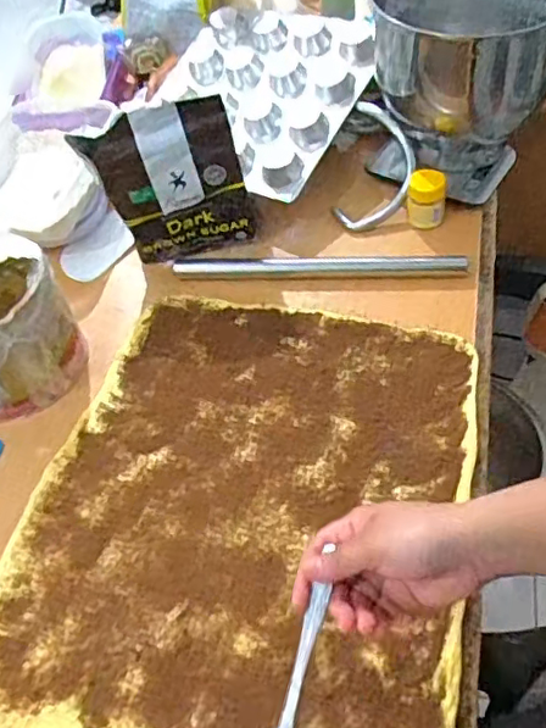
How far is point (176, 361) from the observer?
740 millimetres

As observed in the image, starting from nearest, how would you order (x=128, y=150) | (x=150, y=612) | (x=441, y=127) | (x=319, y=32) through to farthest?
(x=150, y=612) → (x=128, y=150) → (x=441, y=127) → (x=319, y=32)

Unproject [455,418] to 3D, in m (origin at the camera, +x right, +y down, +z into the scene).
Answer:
(0.177, 0.053, 0.658)

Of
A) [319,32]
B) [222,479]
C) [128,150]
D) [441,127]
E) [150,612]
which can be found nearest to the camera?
[150,612]

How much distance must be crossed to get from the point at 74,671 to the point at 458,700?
0.302 m

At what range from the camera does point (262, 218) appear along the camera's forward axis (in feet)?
2.656

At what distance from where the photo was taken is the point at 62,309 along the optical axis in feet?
2.336

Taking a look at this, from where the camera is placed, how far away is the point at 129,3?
1.013 metres

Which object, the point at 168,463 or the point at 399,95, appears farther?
the point at 399,95

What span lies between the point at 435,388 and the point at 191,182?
34.8 centimetres

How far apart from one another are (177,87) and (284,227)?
29.1 cm

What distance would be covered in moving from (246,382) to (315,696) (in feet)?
0.987

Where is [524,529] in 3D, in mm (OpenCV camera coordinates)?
(152, 100, 411)

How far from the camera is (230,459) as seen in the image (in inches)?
25.92

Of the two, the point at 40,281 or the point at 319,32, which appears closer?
the point at 40,281

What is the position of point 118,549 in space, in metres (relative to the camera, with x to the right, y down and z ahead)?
(-0.137, 0.164, 0.620)

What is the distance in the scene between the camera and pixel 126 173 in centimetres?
72.8

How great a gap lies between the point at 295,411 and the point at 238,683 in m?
0.248

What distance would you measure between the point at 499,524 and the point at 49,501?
426 millimetres

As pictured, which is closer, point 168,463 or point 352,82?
point 168,463

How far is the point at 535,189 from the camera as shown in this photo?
1216 mm

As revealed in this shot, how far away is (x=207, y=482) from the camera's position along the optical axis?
64.8cm

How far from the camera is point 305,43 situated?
89.7 cm
